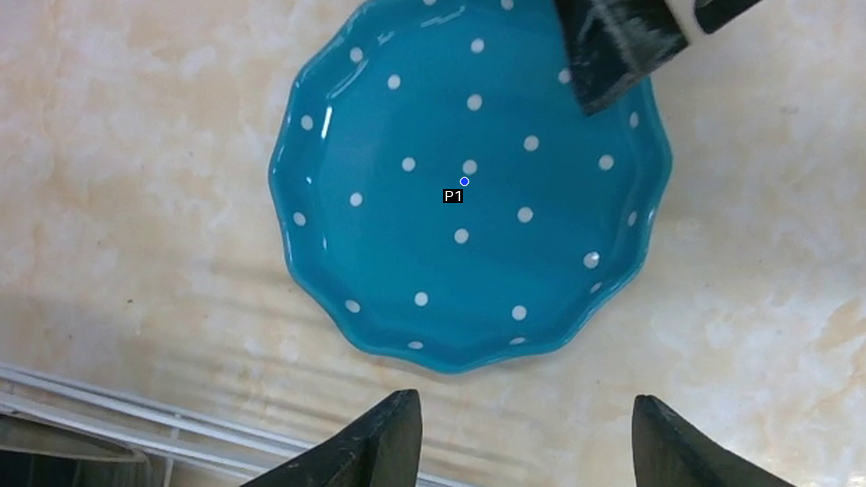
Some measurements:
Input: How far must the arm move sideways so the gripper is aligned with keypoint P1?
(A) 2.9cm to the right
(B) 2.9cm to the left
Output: (B)
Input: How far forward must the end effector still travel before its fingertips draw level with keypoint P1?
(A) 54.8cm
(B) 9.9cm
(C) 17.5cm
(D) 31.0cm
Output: (C)
